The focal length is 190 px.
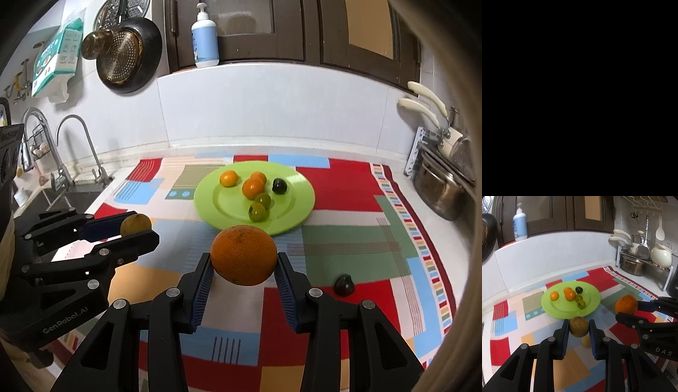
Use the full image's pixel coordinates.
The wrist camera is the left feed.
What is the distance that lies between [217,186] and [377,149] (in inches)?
17.51

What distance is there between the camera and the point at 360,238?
0.256m

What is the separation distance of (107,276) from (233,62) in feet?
1.627

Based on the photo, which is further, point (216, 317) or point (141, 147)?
point (141, 147)

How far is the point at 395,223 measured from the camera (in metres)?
0.270

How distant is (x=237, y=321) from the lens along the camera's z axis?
0.181 meters

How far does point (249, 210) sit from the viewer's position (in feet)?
0.935

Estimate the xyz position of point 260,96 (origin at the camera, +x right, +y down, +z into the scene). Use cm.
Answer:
(3.8, -25.3, 36.9)

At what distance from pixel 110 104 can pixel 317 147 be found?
0.605 m

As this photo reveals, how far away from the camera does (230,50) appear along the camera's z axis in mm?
344

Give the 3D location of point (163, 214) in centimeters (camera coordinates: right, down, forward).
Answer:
(-15.0, 1.3, 32.3)

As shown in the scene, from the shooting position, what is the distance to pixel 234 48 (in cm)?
33.8

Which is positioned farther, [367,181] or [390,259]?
[367,181]

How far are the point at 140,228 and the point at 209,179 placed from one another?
0.257 meters

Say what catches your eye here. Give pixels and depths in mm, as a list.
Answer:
- white backsplash (270, 115): 396 mm
- patchwork cloth (346, 193): 346 mm
- dark fruit (344, 284): 182 mm

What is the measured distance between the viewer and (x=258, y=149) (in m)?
0.442

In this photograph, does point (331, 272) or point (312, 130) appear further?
point (312, 130)

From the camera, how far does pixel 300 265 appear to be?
0.232m
